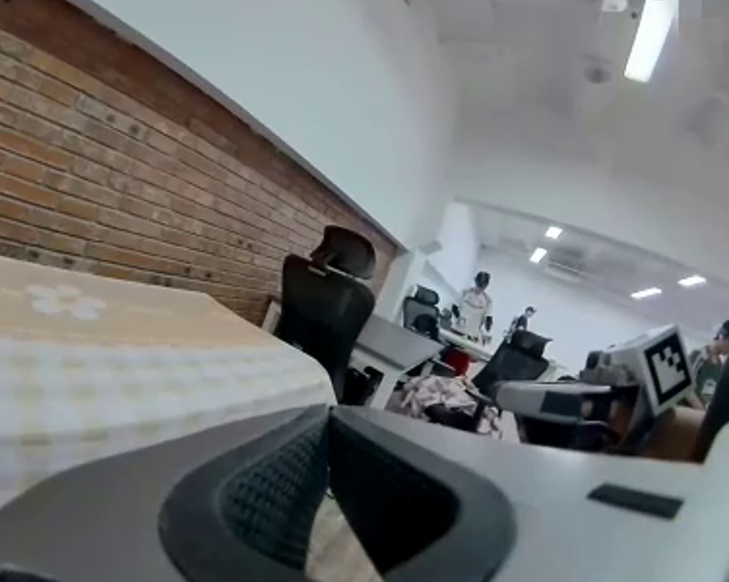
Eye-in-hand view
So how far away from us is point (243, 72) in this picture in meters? 0.81 meters.
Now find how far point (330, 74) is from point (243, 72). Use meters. 0.51 meters.
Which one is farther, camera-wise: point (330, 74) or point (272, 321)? Point (272, 321).
